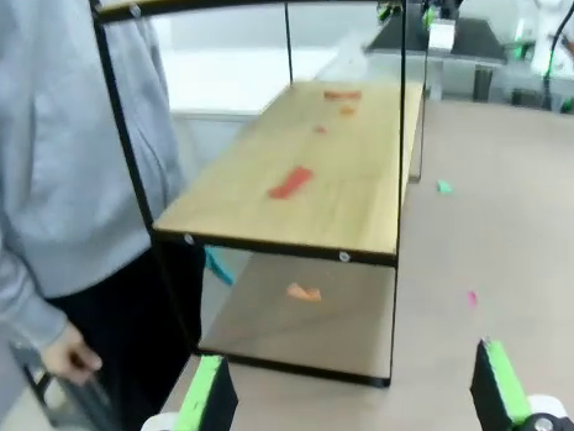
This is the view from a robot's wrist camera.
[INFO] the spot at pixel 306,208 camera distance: 36.5cm
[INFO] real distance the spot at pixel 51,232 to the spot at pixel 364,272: 40.1cm
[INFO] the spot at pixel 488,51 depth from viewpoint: 181.3cm
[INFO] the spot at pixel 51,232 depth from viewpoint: 52.0cm
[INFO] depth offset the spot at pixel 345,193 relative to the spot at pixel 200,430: 27.3cm
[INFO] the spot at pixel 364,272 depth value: 53.6cm
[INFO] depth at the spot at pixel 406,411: 36.8cm
